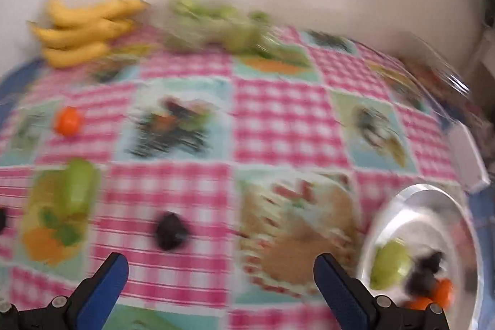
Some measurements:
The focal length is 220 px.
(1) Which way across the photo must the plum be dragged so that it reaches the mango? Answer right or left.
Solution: left
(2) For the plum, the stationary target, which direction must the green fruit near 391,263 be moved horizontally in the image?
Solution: left
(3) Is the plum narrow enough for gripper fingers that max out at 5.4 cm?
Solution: yes
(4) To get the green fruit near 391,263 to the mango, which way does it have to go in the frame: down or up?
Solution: up
